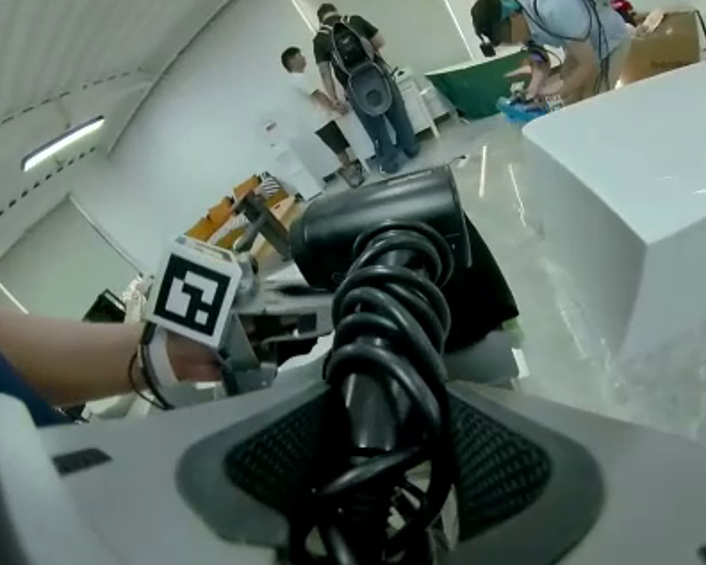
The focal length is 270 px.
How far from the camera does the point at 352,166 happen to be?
10.235 ft

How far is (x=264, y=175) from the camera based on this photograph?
12.540 ft

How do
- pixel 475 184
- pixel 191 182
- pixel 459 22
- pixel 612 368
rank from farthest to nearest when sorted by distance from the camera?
pixel 191 182 → pixel 459 22 → pixel 475 184 → pixel 612 368

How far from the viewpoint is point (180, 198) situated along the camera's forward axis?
164.92 inches

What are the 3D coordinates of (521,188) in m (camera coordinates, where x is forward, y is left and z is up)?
(1.448, -1.079, 0.597)

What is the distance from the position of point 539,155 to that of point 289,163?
10.821ft

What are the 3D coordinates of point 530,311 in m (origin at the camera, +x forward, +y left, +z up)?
(0.972, -0.729, -0.135)

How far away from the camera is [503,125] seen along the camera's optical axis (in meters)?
2.090

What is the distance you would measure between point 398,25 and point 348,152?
172.0 cm

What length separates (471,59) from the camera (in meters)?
2.475

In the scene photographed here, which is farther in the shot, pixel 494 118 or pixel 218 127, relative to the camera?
pixel 218 127

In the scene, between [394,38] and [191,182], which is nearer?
[394,38]

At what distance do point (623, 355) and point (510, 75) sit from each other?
2931 millimetres

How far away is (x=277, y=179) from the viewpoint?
3.858 metres

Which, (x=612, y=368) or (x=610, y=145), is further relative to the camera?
(x=612, y=368)

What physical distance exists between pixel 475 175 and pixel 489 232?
0.717 metres

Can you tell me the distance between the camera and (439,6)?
2078mm

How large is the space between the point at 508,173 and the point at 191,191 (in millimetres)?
4625

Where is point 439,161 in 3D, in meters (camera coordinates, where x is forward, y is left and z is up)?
(2.298, -0.811, 1.154)

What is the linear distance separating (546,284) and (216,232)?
443.7 centimetres

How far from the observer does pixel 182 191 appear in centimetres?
408.3

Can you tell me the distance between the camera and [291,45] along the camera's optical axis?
2540mm

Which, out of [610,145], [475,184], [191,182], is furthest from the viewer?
[191,182]
